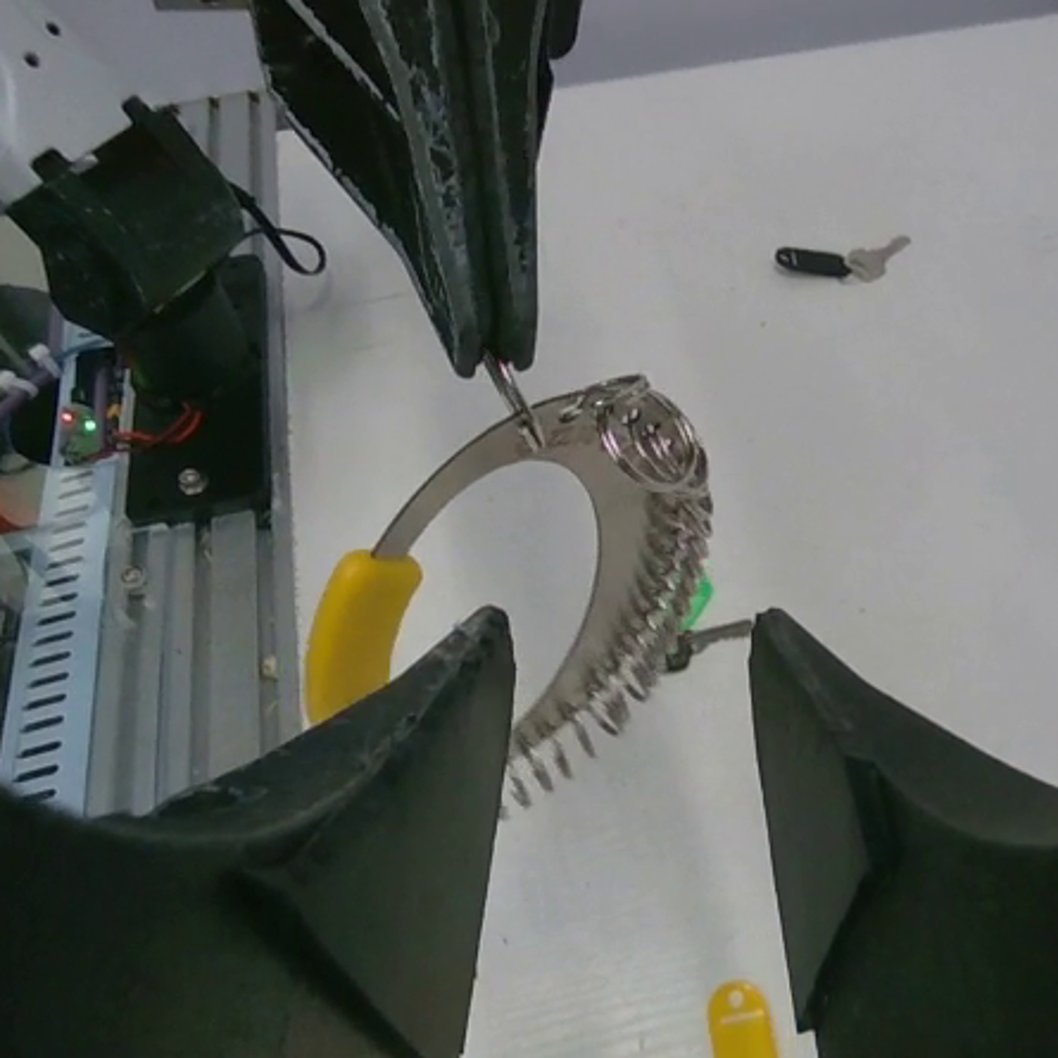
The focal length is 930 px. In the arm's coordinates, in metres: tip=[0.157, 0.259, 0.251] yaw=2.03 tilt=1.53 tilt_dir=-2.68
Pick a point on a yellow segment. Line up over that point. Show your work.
Yellow segment: at (364, 600)
Going straight down, the gripper lands at: (651, 956)
Gap right in the image ~ -0.050 m
Gap up in the image ~ 0.015 m
Image right, in the arm's axes = (cos(yaw), sin(yaw)) = (cos(2.03), sin(2.03)) = (-0.443, 0.896)
Image up, in the arm's axes = (-sin(yaw), cos(yaw)) = (-0.896, -0.443)
Move = gap right * image right + gap up * image up = -0.050 * (-0.443, 0.896) + 0.015 * (-0.896, -0.443) = (0.009, -0.051) m
Goal = tip + move = (0.157, 0.259) + (0.009, -0.051) = (0.166, 0.208) m
Length of the move = sqrt(0.009**2 + (-0.051)**2) = 0.052 m
Lined up already (within 0.02 m)? 0.052 >= 0.02, so no
